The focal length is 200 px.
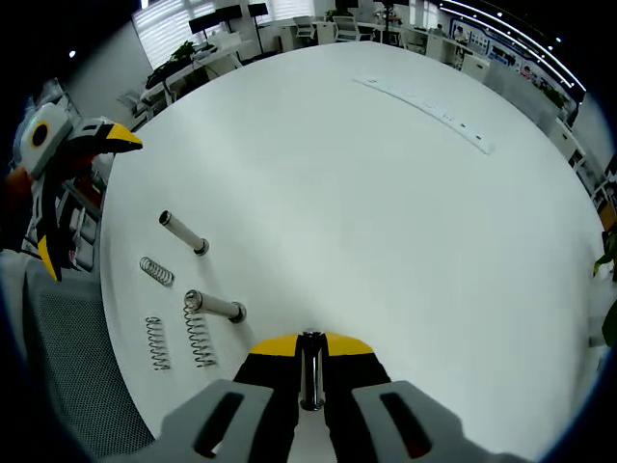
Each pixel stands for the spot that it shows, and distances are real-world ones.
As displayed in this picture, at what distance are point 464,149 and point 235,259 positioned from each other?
31.7 cm

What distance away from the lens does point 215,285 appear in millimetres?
159

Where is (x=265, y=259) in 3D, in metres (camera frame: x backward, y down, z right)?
(-0.165, 0.017, -0.039)

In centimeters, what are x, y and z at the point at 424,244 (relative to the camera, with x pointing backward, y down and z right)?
(-15.6, 0.5, 9.6)

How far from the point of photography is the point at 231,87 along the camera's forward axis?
37.9cm

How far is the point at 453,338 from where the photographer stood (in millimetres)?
118

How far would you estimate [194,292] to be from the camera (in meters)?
0.097

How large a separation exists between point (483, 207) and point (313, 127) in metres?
0.232

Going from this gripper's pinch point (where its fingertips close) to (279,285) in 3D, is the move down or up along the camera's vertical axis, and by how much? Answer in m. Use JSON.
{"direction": "up", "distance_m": 0.026}

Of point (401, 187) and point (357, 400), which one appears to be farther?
point (401, 187)

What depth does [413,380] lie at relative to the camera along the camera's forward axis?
0.361 feet

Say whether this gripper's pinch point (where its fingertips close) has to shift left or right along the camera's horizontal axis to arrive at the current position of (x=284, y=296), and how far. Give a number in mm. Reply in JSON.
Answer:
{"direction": "left", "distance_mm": 25}

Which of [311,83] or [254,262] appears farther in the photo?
[311,83]

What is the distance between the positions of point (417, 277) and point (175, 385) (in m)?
0.236

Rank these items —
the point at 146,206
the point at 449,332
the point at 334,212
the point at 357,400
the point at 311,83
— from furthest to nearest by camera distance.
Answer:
1. the point at 311,83
2. the point at 146,206
3. the point at 334,212
4. the point at 449,332
5. the point at 357,400

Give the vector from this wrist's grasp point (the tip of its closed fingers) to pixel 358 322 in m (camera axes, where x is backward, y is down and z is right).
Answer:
(-0.011, -0.001, 0.029)

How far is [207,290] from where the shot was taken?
0.158 metres

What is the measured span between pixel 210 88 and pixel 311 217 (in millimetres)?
571

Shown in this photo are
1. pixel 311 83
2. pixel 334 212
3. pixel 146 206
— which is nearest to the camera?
pixel 334 212

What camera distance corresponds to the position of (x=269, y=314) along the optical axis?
145mm

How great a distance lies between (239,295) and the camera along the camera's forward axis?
154mm

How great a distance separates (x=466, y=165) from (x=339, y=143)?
6.61 inches

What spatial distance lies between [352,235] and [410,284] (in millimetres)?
62

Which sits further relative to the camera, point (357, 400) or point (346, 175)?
point (346, 175)

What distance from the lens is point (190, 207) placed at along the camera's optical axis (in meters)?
0.203

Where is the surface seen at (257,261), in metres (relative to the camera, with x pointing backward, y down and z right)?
(-0.165, 0.019, -0.046)

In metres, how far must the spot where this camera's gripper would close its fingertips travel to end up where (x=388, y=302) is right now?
0.056
